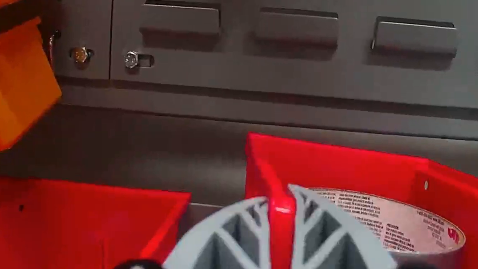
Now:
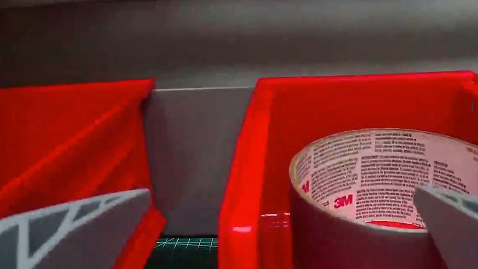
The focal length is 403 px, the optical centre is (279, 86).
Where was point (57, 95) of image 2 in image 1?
[107, 196]
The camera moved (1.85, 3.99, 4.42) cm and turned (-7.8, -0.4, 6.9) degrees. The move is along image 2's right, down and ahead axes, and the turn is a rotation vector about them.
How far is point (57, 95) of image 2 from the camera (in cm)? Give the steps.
In image 1: (107, 196)
Lens distortion: too large to triangulate
Depth ≈ 19.5 cm
